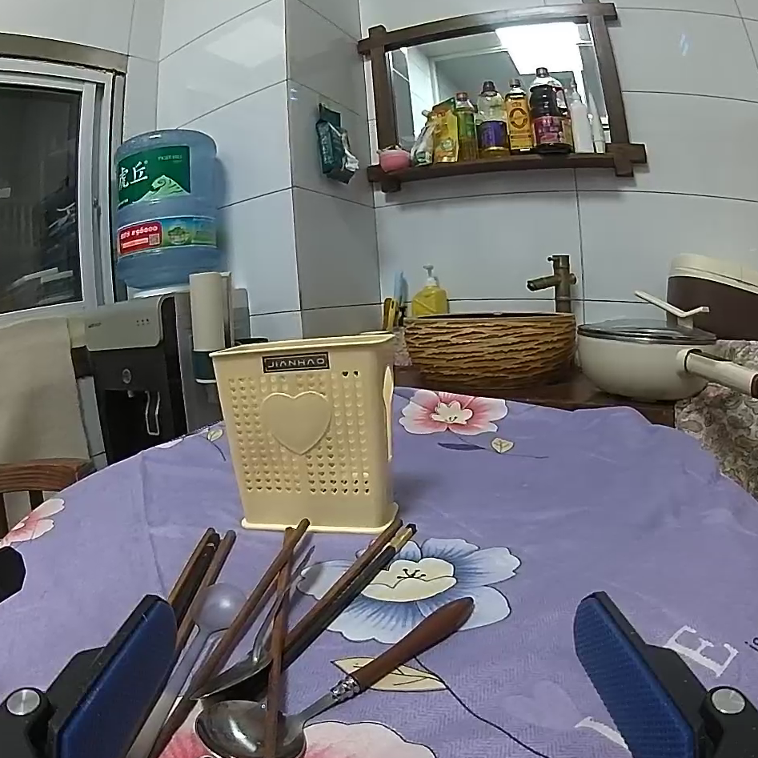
[request] If the gripper fingers can only open to 0.26 m, is the cream perforated utensil holder at column 303, row 405 too wide to fit between them? Return JSON.
[reply] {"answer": false}
[request] Which direction, right or left, would a robot push the cream perforated utensil holder at column 303, row 405 to get it to the wicker basket at column 459, row 350? Return JSON.
[reply] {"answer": "right"}
[request] Seen from the camera, does the cream perforated utensil holder at column 303, row 405 appear closer or farther than the wicker basket at column 459, row 350? Return JSON.
[reply] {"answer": "closer"}
[request] To reach the cream perforated utensil holder at column 303, row 405, does the brown handle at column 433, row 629 need to go left or right, judging by the image? Return JSON.
[reply] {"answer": "left"}
[request] versus the wicker basket at column 459, row 350, is the brown handle farther or closer in camera depth? Return JSON.
[reply] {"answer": "closer"}
[request] Which direction on screen, down or up, brings the cream perforated utensil holder at column 303, row 405 to the brown handle? Return JSON.
[reply] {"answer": "down"}
